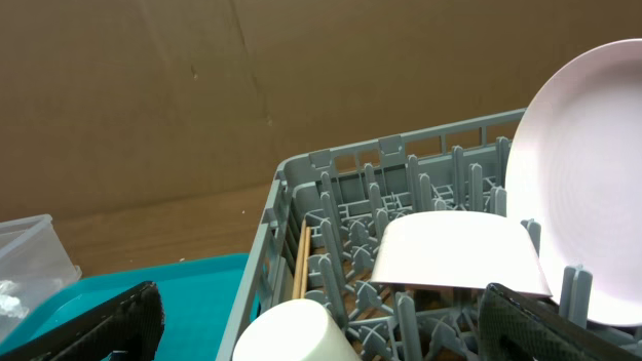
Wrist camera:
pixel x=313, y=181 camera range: 0.453 m
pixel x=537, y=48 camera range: 0.521 m
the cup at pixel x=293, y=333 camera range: 0.172 m
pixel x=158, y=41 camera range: 0.550 m
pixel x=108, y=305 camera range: 0.076 m
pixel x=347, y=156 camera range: 0.470 m
